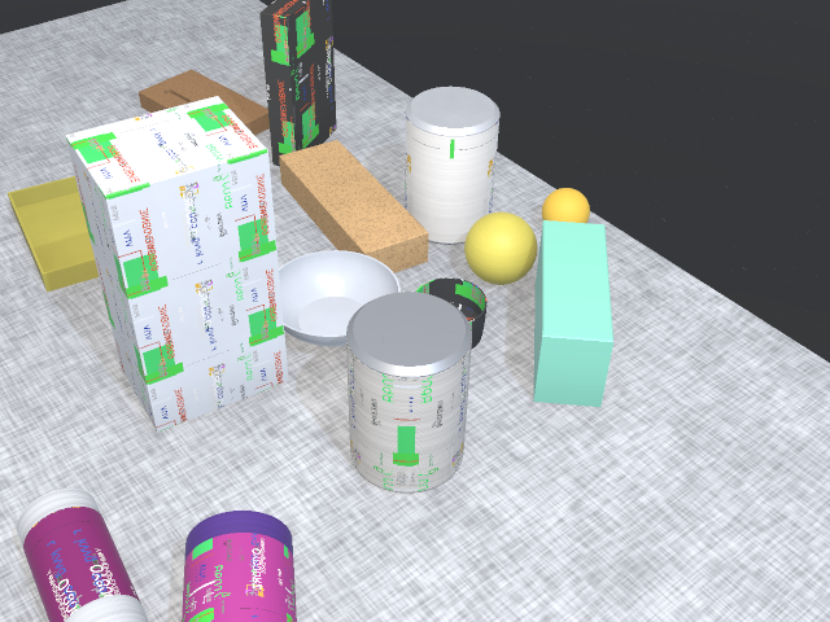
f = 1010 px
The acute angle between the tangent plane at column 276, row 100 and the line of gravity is 0 deg.
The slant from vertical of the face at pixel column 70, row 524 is 79 deg.
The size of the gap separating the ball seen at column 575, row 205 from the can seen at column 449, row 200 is 4.1 centimetres.
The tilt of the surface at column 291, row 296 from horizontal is 43 deg.
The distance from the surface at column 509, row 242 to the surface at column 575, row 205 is 9.4 centimetres.
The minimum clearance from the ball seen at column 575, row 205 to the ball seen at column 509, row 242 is 3.8 centimetres.
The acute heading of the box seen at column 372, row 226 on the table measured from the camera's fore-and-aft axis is 31 deg.
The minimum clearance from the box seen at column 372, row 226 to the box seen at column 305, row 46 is 1.3 centimetres.
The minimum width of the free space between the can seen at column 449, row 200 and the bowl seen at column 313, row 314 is 7.5 centimetres.
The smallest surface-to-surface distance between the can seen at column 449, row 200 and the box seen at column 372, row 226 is 0.6 centimetres.
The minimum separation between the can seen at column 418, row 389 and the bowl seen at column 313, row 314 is 5.0 centimetres.
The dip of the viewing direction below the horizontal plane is 41 deg.
